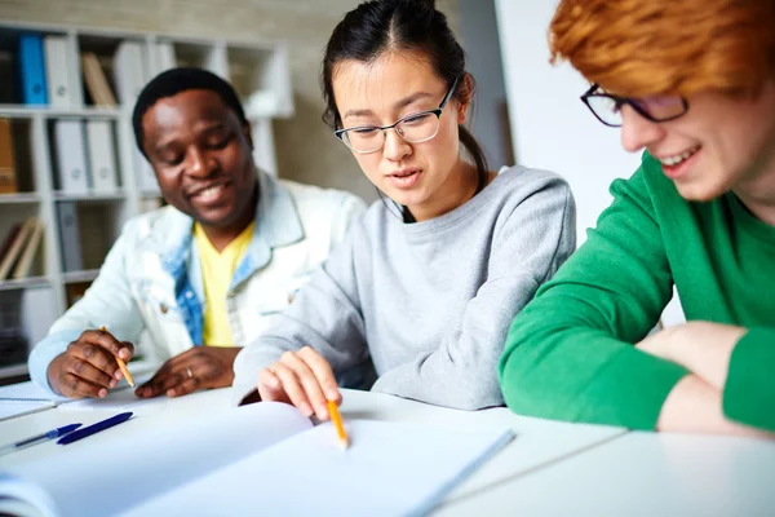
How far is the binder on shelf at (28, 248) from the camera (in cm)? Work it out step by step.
Endpoints: (40, 219), (17, 279)
Real size: about 31.7 cm
Size in pixels = sqrt((40 - 17)^2 + (279 - 219)^2) = 64 px
Focal length: about 620 px
Depth = focal length * real size / size in pixels = 620 * 31.7 / 64 = 307.1 cm
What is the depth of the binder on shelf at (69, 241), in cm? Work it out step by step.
Endpoints: (65, 201), (73, 271)
Real size: about 35.0 cm
Size in pixels = sqrt((73 - 65)^2 + (271 - 201)^2) = 70 px
Depth = focal length * real size / size in pixels = 620 * 35.0 / 70 = 310.0 cm
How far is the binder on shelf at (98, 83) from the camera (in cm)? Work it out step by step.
Endpoints: (83, 52), (107, 107)
Real size: about 31.0 cm
Size in pixels = sqrt((107 - 83)^2 + (107 - 52)^2) = 60 px
Depth = focal length * real size / size in pixels = 620 * 31.0 / 60 = 320.3 cm
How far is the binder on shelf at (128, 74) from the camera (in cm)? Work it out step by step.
Endpoints: (127, 40), (131, 107)
Real size: about 34.7 cm
Size in pixels = sqrt((131 - 127)^2 + (107 - 40)^2) = 67 px
Depth = focal length * real size / size in pixels = 620 * 34.7 / 67 = 321.1 cm
